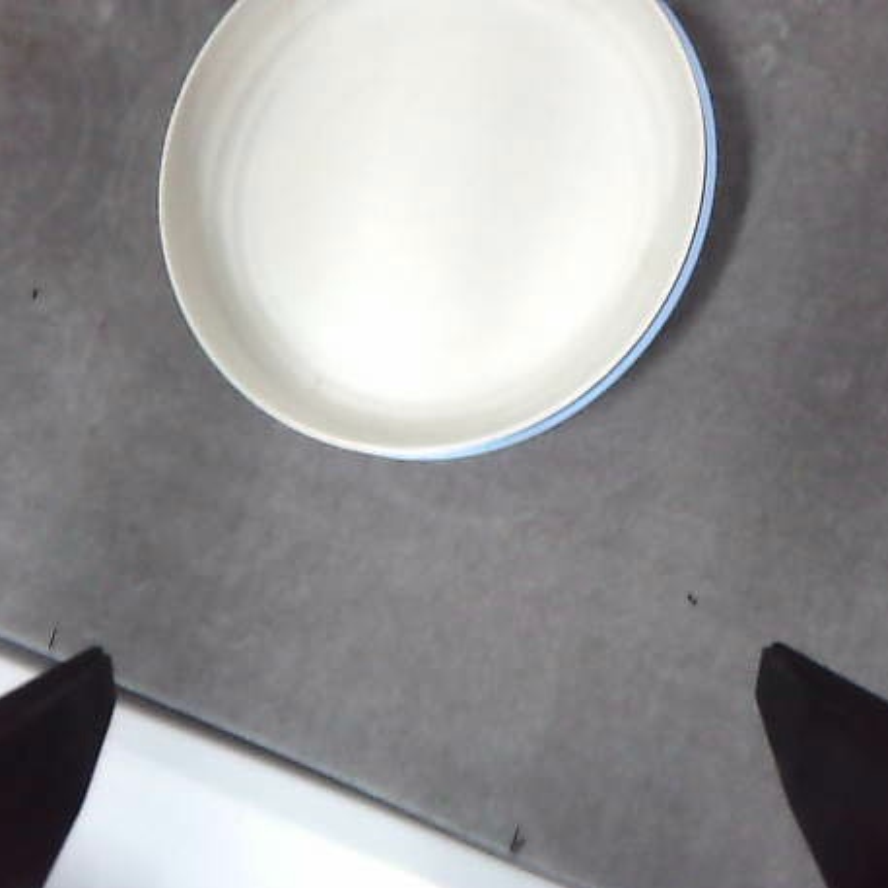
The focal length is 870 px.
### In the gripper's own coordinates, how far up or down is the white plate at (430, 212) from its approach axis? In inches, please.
up: 1.6 in

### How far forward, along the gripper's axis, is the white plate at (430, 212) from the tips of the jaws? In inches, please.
10.0 in

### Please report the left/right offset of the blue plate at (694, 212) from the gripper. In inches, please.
right: 3.5 in

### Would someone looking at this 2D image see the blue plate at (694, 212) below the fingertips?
no

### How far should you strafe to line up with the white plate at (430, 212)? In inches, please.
left: 0.1 in

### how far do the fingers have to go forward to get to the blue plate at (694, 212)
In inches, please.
8.3 in

